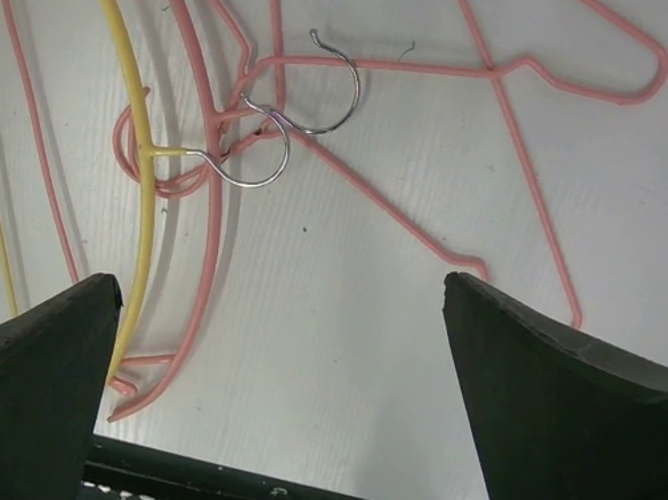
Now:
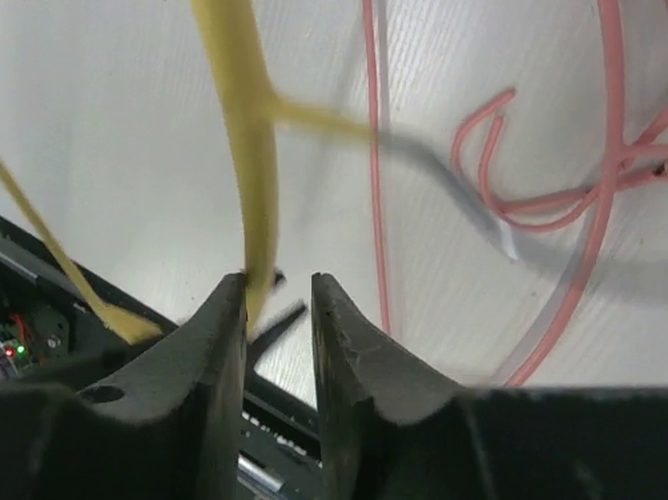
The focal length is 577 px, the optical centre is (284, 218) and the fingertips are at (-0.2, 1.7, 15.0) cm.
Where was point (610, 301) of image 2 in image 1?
[255, 239]
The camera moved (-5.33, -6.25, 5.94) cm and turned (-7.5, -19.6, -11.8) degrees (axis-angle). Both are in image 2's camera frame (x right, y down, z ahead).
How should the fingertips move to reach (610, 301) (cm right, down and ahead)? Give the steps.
In image 1: (255, 239)
Lens distortion: small
Without the rotation = (255, 239) rotated by (7.5, 19.6, 11.8) degrees = (461, 177)
Disparity in x = 461 - 610 = -149 px
Pixels from centre = 461 - 284 = 177 px
Depth = (focal length * move right - pixels from centre * move ahead) / disparity = (577 * (-5.33) - 177 * 5.94) / (-149) = (-3075.41 - 1051.38) / (-149) = -4126.79 / (-149) = 27.7 cm
Right of the camera ~ 15.8 cm
Down from the camera ~ 4.0 cm
From the fingertips = (right, down, depth) - fingertips = (15.8, 4.0, 27.7) - (-0.2, 1.7, 15.0) = (16.0, 2.3, 12.7) cm
Between the fingers? no
